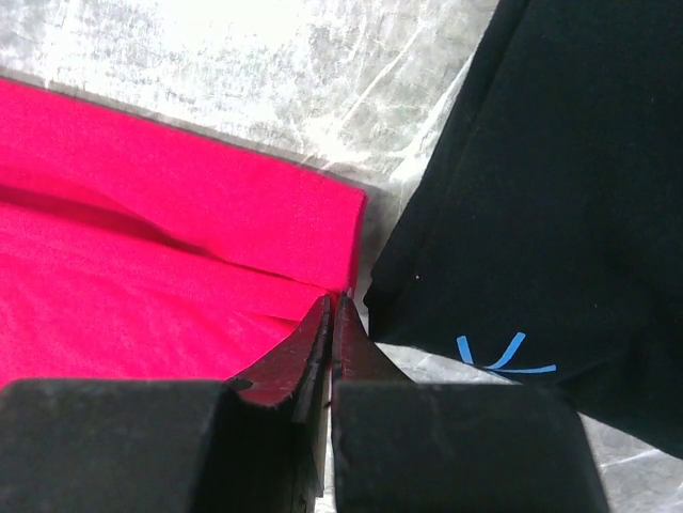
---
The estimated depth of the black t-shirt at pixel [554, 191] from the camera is 12.1 centimeters.
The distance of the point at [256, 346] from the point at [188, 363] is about 3.6 centimeters.
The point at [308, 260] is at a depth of 15.4 centimeters.
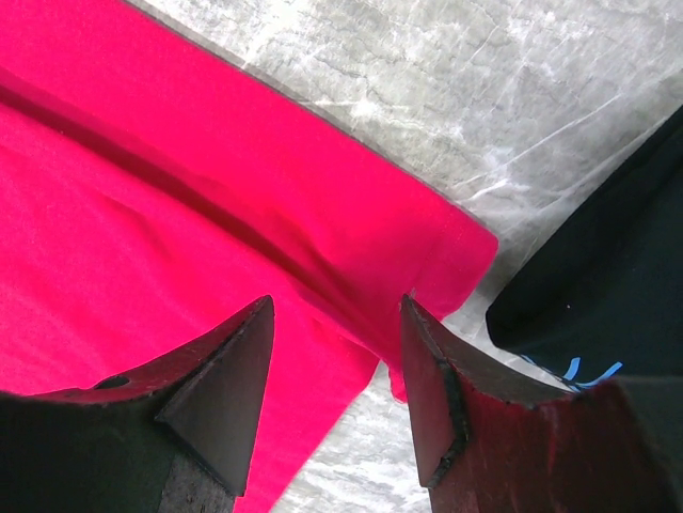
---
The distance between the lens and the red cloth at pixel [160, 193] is 17.5 centimeters.
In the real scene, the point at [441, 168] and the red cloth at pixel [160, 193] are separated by 11.6 centimeters, point to point.
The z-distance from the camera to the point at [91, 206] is 18.6 centimeters.
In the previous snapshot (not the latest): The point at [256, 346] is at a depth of 17.2 centimeters.
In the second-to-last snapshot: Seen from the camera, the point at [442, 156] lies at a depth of 12.5 centimeters.
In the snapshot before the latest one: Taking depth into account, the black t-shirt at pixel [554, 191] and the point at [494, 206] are 1.9 centimeters apart.
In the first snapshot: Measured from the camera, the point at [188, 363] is 18.3 centimeters away.
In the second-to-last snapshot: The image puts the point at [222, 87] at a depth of 14.1 centimeters.
